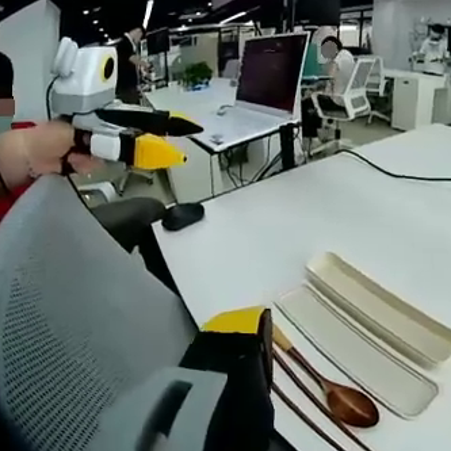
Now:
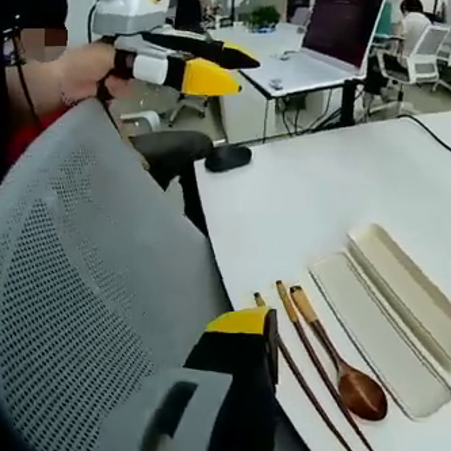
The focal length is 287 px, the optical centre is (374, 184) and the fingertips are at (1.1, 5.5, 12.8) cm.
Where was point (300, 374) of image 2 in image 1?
[286, 397]
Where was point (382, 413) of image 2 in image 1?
[375, 419]
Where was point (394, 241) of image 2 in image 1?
[349, 265]
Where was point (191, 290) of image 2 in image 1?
[166, 344]
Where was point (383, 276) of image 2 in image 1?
[346, 298]
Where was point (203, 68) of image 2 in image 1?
[152, 143]
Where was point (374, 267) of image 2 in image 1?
[336, 291]
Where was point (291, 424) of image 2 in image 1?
[289, 444]
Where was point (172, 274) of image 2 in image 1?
[146, 331]
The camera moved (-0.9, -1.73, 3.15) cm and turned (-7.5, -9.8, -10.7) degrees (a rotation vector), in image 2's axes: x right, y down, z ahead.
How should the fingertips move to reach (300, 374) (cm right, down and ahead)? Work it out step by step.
Match in image 1: (286, 397)
Lens distortion: too large to triangulate
Depth ≈ 24.0 cm
Right of the camera ≈ -7.5 cm
Down from the camera ≈ 19.5 cm
Offset = (right, down, depth) − fingertips = (-7.5, 19.5, 24.0) − (1.1, 5.5, 12.8) = (-8.6, 14.0, 11.2) cm
Would closing now pinch that exact spot? no
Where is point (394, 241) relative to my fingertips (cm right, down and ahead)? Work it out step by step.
Match in image 1: (349, 265)
Lens distortion: too large to triangulate
Depth ≈ 38.5 cm
Right of the camera ≈ 2.8 cm
Down from the camera ≈ 7.8 cm
Offset = (right, down, depth) − fingertips = (2.8, 7.8, 38.5) − (1.1, 5.5, 12.8) = (1.7, 2.3, 25.7) cm
Would closing now pinch that exact spot? no
